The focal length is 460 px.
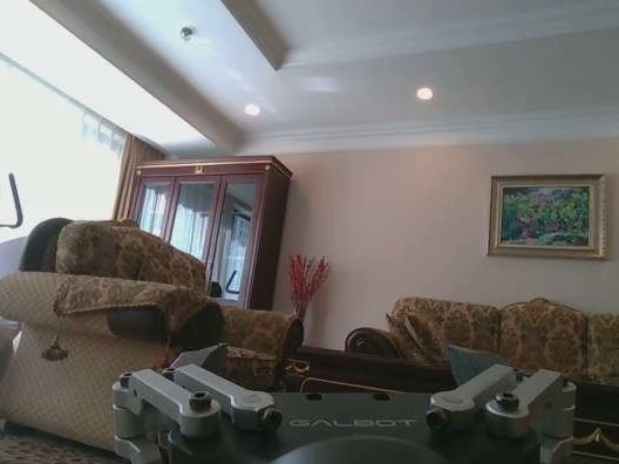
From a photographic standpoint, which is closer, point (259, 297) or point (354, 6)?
point (354, 6)

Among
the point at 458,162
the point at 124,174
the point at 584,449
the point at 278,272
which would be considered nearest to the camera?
the point at 584,449

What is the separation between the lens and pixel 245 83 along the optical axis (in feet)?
12.49

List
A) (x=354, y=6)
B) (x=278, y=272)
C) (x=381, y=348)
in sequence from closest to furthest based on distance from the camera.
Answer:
(x=381, y=348) < (x=354, y=6) < (x=278, y=272)

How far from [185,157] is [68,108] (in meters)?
1.25

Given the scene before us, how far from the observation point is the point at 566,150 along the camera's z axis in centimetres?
351.8

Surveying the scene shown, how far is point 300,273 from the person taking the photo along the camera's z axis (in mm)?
3860

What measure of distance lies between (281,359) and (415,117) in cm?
254.7

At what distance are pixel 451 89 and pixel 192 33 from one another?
193.6 cm

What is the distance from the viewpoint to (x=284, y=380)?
2.38 metres

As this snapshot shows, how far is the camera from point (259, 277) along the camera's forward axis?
3912 millimetres

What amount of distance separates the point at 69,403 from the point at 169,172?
9.835 feet

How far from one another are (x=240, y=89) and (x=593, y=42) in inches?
100.90

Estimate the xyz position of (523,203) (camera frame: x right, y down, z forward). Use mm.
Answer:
(1649, -221, 3518)

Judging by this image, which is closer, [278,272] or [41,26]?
[41,26]

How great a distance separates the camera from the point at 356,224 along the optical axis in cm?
401.7

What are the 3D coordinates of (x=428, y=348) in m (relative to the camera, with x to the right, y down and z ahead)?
(0.721, 0.710, 2.751)

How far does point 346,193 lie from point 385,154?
0.49 meters

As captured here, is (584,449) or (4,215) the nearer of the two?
(584,449)

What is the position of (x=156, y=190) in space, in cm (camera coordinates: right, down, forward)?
(-150.7, -40.7, 453.7)

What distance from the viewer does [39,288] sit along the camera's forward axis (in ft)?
5.96

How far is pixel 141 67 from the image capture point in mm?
3558

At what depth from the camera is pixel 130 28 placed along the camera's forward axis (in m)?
3.29
